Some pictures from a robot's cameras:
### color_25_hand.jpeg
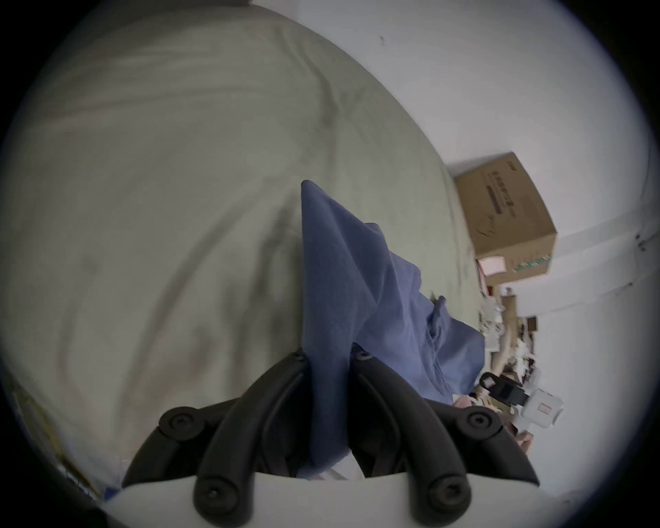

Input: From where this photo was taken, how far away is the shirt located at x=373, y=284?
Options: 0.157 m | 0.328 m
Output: 0.157 m
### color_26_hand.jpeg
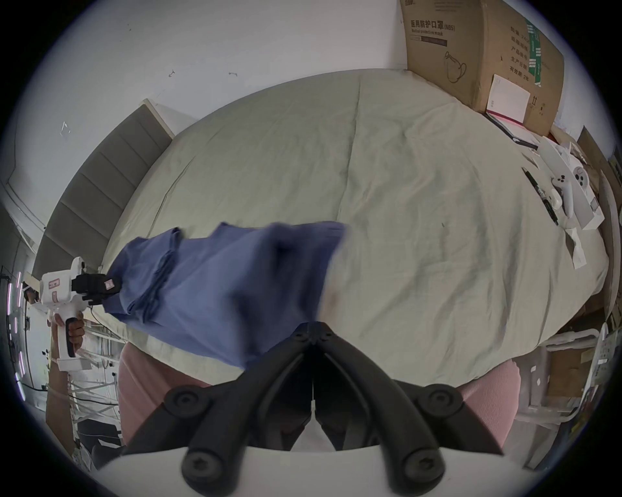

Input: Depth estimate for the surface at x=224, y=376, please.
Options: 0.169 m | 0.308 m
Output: 0.169 m
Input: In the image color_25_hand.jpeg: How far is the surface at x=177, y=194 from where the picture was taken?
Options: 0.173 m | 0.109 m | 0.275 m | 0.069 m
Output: 0.109 m
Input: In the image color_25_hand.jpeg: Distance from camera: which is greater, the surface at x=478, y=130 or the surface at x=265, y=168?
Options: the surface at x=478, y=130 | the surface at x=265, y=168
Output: the surface at x=478, y=130
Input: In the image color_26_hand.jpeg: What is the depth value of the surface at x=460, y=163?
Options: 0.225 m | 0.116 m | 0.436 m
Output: 0.225 m
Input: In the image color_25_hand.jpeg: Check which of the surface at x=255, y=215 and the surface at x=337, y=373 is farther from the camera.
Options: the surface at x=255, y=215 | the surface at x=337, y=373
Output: the surface at x=255, y=215
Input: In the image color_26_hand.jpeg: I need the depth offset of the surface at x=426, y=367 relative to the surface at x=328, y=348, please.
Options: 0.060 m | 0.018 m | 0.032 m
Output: 0.060 m
